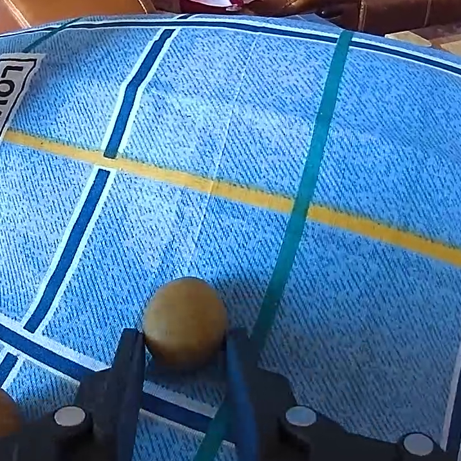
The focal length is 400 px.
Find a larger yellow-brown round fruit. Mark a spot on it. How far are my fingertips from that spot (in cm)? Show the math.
Where the fingertips would meet: pixel (183, 347), depth ≈ 12.9 cm
Larger yellow-brown round fruit: pixel (183, 319), depth ≈ 11.4 cm
Ahead = object depth − fingertip depth = 11.4 − 12.9 = -1.5 cm
Right of the fingertips ≈ 0.0 cm
Down from the fingertips ≈ -1.3 cm
Distance = √(ahead² + right² + down²) = √((-1.5)² + 0.0² + (-1.3)²) = 2.0 cm
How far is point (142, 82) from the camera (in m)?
0.161
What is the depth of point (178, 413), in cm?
11.8
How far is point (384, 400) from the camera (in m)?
0.108
